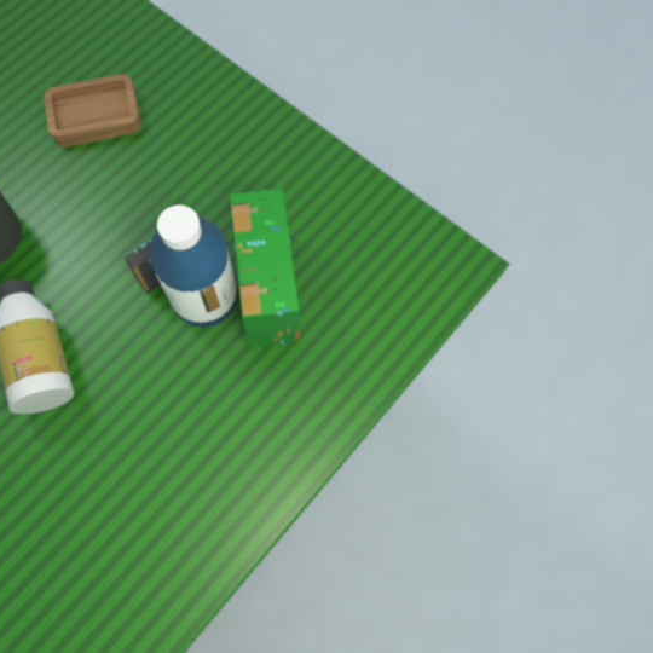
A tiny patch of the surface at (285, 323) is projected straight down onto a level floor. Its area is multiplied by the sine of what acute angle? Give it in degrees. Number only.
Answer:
0
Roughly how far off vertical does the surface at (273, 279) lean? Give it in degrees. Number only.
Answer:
90
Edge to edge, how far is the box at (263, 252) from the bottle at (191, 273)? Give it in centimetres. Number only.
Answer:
0.6
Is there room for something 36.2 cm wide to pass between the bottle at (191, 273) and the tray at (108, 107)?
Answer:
no
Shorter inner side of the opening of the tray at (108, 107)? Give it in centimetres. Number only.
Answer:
4.6
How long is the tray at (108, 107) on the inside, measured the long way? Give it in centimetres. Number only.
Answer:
7.5
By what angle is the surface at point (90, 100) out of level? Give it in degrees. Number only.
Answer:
0
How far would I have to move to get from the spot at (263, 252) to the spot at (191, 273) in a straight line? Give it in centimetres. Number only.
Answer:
6.7
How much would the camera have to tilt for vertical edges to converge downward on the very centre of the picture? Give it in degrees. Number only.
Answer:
20
